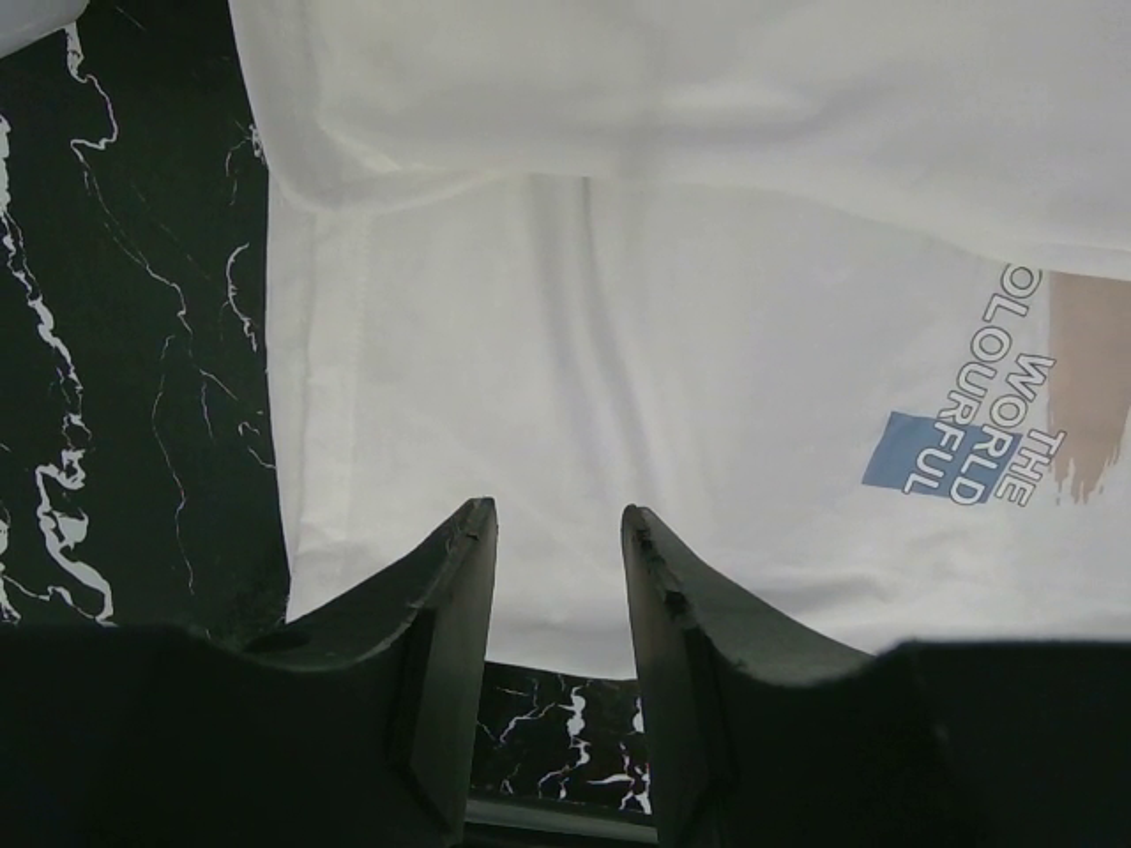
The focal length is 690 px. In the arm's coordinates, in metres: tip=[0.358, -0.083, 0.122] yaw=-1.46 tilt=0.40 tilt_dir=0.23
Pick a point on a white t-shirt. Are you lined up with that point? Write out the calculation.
White t-shirt: at (568, 292)
Where the gripper would land: (578, 345)
Error right in the image ≈ -0.004 m
Error up in the image ≈ 0.019 m
Image right, in the arm's axes = (cos(yaw), sin(yaw)) = (cos(-1.46), sin(-1.46)) = (0.111, -0.994)
Image up, in the arm's axes = (-sin(yaw), cos(yaw)) = (0.994, 0.111)
Move = error right × image right + error up × image up = -0.004 × (0.111, -0.994) + 0.019 × (0.994, 0.111) = (0.018, 0.006) m
New position = tip + move = (0.358, -0.083) + (0.018, 0.006) = (0.376, -0.077) m
Distance to move = √(0.018² + 0.006²) = 0.019 m
Lined up (within 0.02 m)? 0.019 < 0.02, so yes
